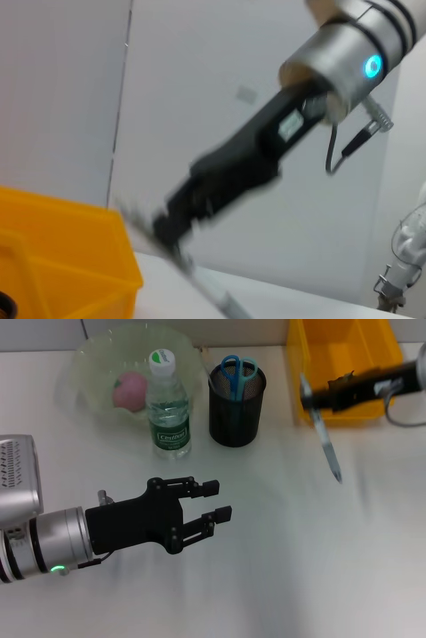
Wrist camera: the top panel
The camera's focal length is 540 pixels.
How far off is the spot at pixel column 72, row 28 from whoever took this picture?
82.1 cm
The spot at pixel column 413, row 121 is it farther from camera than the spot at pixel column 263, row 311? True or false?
true
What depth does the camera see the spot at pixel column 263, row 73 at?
78.4 cm
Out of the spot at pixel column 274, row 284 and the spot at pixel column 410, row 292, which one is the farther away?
the spot at pixel column 410, row 292
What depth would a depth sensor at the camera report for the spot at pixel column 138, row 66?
82.9 cm
